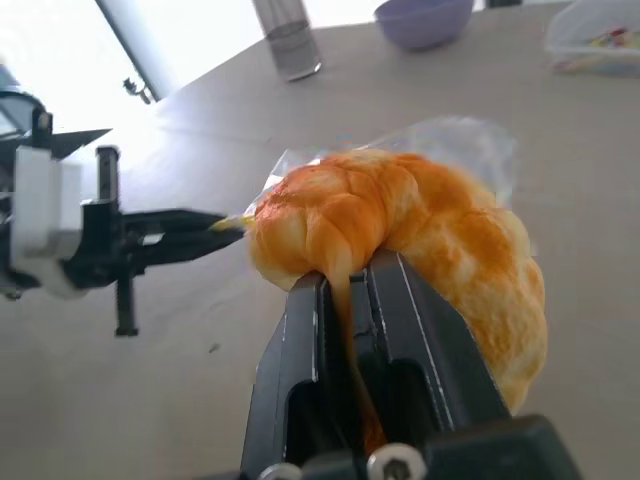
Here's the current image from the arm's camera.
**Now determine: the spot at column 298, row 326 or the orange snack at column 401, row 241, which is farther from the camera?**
The orange snack at column 401, row 241.

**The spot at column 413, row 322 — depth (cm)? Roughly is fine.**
7 centimeters.

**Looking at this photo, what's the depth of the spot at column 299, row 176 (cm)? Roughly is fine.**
12 centimeters.

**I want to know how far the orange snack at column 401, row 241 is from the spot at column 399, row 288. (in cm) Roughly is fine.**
3 centimeters.

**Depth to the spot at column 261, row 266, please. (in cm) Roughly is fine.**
11 centimeters.

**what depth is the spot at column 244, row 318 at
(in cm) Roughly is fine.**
28 centimeters.

